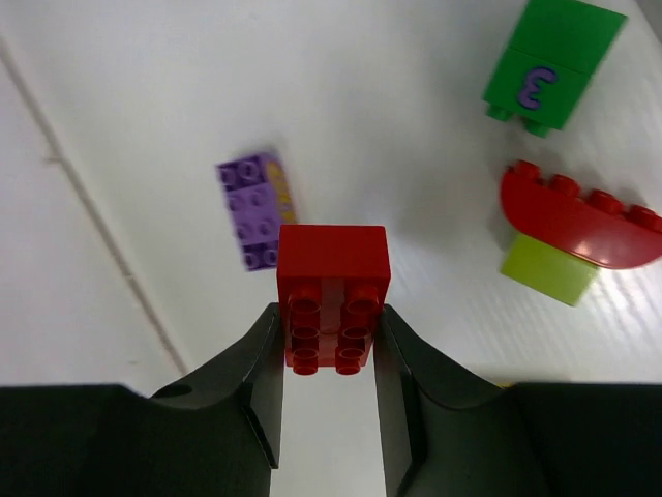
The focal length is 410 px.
Prompt: how far ahead of the gripper tips is the green brick at (560, 274) along its axis
Answer in cm. Digits only.
Response: 1.6

Prompt: Looking at the image, does the green brick at (560, 274) sit to the right of the end effector? True or false?
Response: true

Prompt: distance from fingertips to the red lego at (334, 269) (cm)? Digits only.
Response: 4.2

